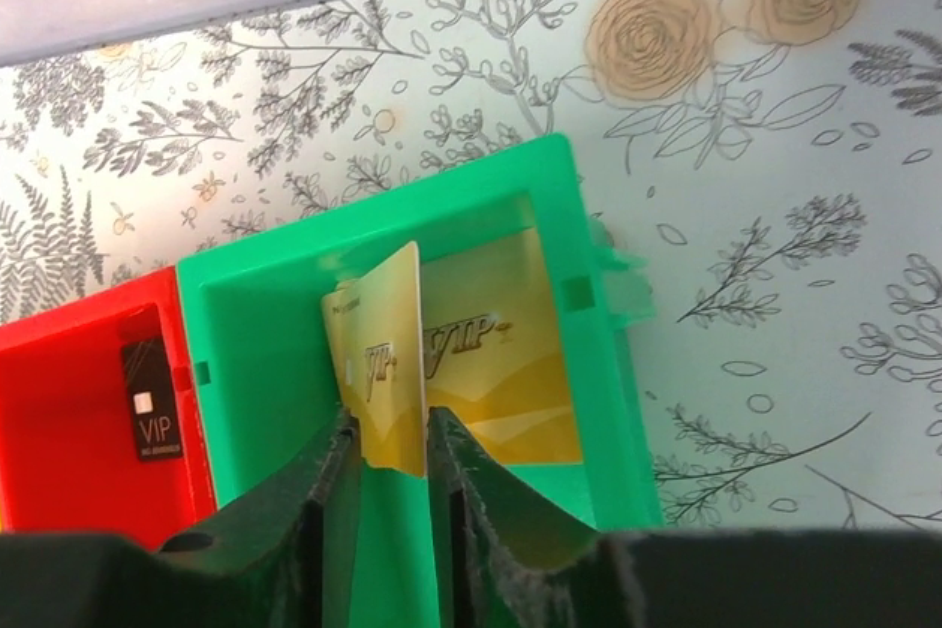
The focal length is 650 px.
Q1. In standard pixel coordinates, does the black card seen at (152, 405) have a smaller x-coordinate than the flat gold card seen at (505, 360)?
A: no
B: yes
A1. B

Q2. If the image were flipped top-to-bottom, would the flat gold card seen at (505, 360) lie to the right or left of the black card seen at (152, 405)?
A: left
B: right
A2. B

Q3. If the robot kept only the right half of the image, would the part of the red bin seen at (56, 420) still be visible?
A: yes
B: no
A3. B

